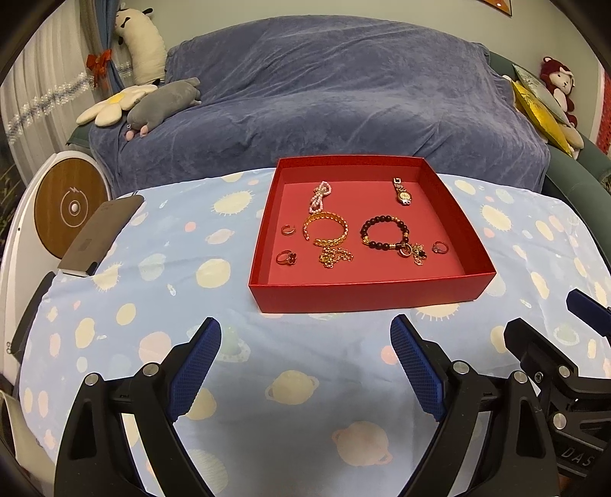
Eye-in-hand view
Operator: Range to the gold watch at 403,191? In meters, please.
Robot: 0.336 m
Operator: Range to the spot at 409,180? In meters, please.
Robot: 0.366 m
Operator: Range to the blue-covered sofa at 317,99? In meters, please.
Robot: 0.766 m
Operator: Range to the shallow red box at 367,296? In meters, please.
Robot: 0.204 m
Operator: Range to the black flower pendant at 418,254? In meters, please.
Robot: 0.262 m
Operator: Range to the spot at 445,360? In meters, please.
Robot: 0.073 m
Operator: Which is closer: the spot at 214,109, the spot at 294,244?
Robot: the spot at 294,244
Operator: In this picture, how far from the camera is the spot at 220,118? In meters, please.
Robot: 0.751 m
